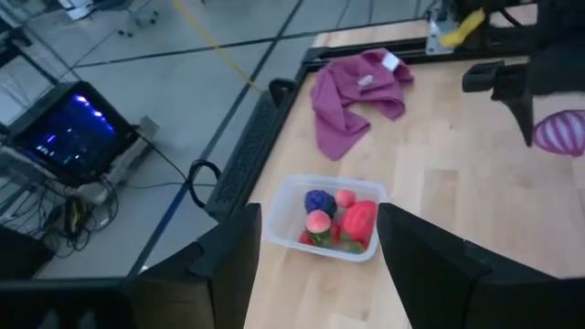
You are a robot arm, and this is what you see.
Along the line the hand is pointing, how far ahead of the fingertips does the container located at (287, 214) lie? Use cm. A rough figure will do.
34

Does aligning the hand with the container located at (287, 214) involve moving right? True or false?
False

